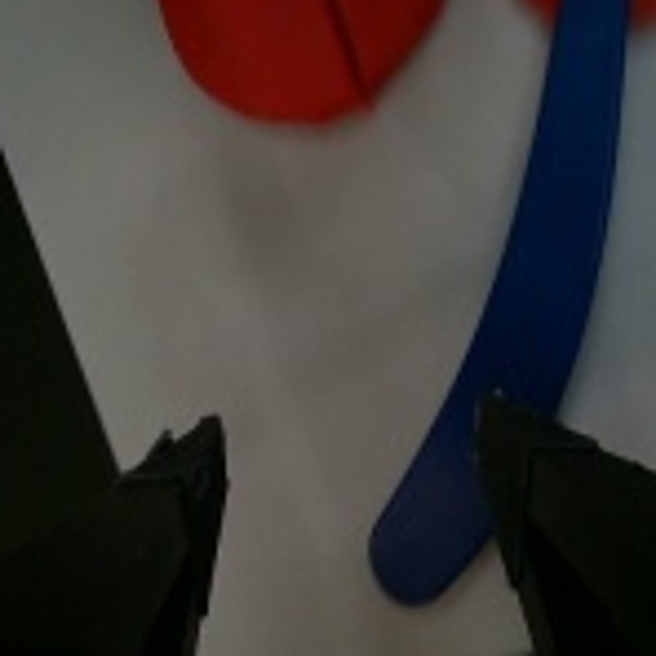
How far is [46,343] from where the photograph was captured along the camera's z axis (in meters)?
0.249

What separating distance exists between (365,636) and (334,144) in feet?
0.360

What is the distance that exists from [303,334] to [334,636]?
7.0 cm

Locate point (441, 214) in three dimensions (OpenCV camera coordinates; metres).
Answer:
(0.030, -0.023, 0.188)

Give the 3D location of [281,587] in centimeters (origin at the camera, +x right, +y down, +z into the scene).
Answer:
(-1.5, 6.2, 21.9)

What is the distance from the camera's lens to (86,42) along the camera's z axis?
0.229 m

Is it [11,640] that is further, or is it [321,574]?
[321,574]

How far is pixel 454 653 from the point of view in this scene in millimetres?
198

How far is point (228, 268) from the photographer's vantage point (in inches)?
8.50

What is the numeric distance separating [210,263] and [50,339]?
0.072 metres

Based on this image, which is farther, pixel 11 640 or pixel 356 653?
pixel 356 653

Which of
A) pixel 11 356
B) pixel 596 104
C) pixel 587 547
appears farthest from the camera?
pixel 11 356

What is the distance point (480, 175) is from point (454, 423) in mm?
49

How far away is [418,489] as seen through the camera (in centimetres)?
19.1

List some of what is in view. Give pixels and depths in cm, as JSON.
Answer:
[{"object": "blue spatula", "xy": [551, 214], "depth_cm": 17.0}]

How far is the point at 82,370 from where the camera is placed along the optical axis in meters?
0.244

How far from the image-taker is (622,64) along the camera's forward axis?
16.1 centimetres

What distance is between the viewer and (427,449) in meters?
0.189
